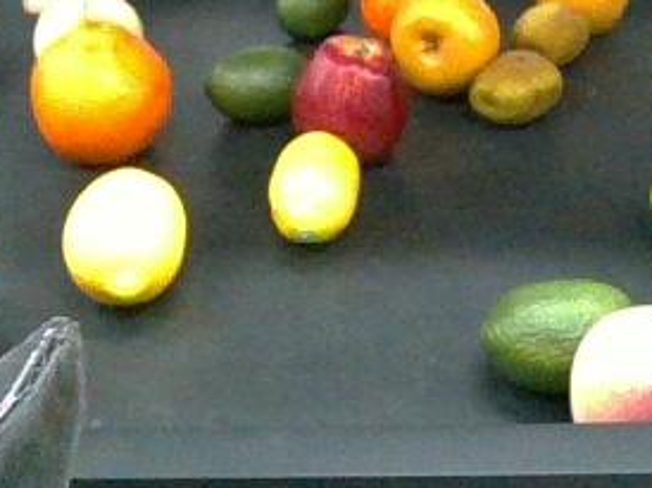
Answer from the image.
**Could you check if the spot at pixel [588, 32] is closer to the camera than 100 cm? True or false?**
True.

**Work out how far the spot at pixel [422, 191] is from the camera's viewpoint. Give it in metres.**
The camera is separated from the spot at pixel [422, 191] by 0.66 m.

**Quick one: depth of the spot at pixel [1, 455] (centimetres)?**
From the viewpoint of this photo, the spot at pixel [1, 455] is 9 cm away.

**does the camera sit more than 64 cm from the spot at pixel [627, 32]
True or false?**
True.

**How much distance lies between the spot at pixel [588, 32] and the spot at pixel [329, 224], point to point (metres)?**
The distance of the spot at pixel [588, 32] from the spot at pixel [329, 224] is about 0.36 m.

